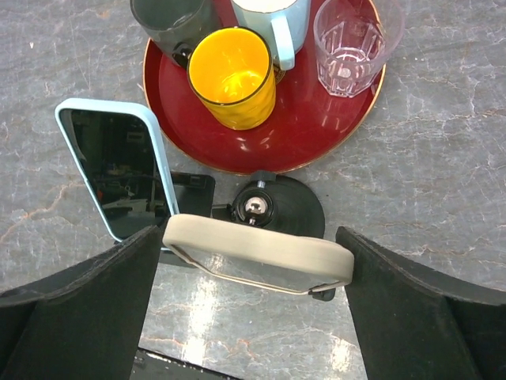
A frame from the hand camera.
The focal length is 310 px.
**What forward distance along the approach axis separates the fingertips from the yellow cup seen at (231, 71) (inches)? Roughly is fine.**
Roughly 11 inches.

**Distance from the jaw tips to the phone seen at (113, 138) along the approach axis (inches)? Roughly is fine.**
Roughly 4 inches.

**L/R offset to the phone seen at (113, 138) from the tips (inches)? Roughly is fine.**
Left by 4 inches.

**Suppose you drive the end effector forward by 4 inches. Would you still come up short of the pale blue mug seen at (281, 20)?**
Yes.

